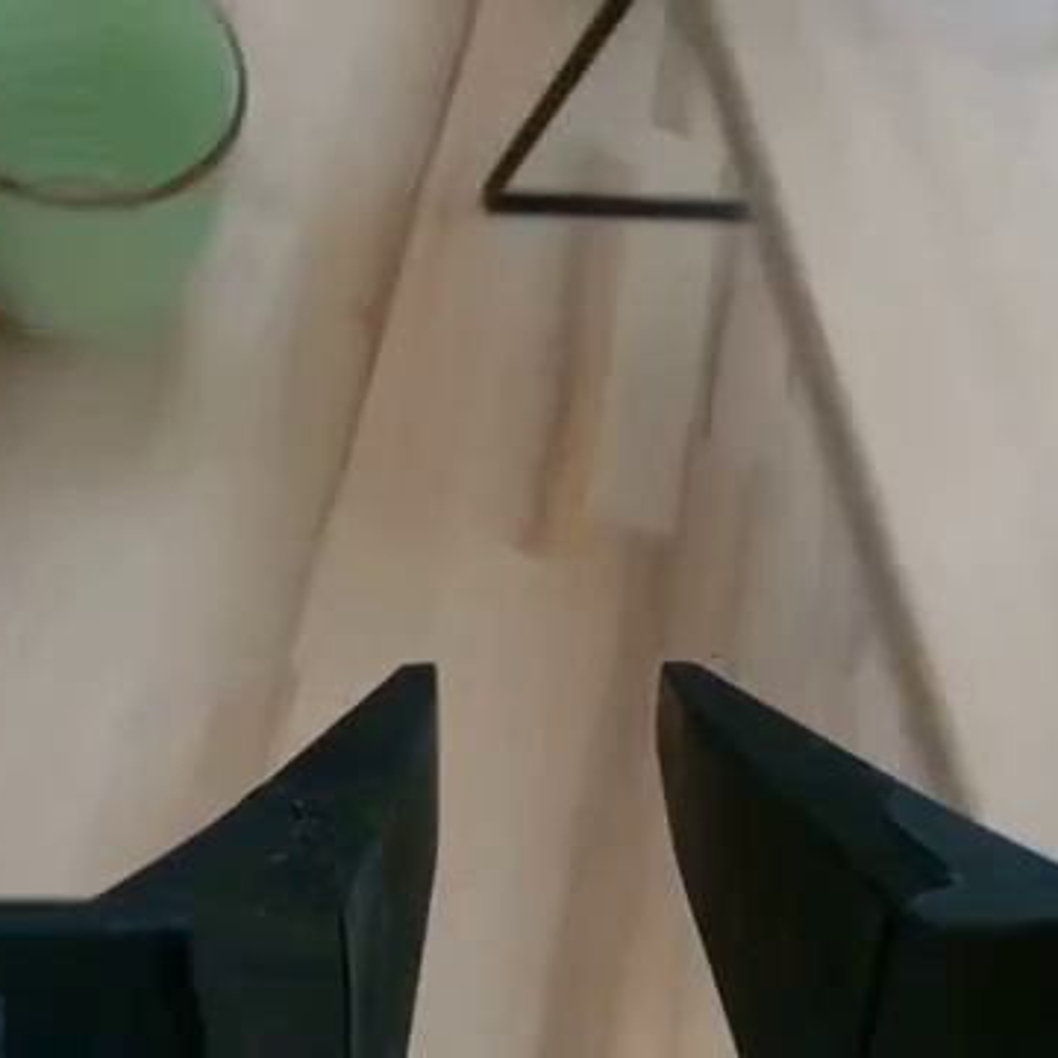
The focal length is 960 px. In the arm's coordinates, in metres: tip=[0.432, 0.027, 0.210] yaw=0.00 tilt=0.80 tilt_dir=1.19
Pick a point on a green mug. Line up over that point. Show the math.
Green mug: at (69, 98)
Spot straight below the gripper: (261, 826)
Error right in the picture ~ -0.083 m
Error up in the picture ~ 0.194 m
Picture right, in the arm's axes = (cos(yaw), sin(yaw)) = (cos(0.00), sin(0.00)) = (1.000, 0.000)
Picture up, in the arm's axes = (-sin(yaw), cos(yaw)) = (0.000, 1.000)
Move = error right * picture right + error up * picture up = -0.083 * (1.000, 0.000) + 0.194 * (0.000, 1.000) = (-0.083, 0.194) m
New position = tip + move = (0.432, 0.027) + (-0.083, 0.194) = (0.349, 0.221) m
Length of the move = sqrt((-0.083)**2 + 0.194**2) = 0.211 m
Lined up already (within 0.02 m)? 0.211 >= 0.02, so no
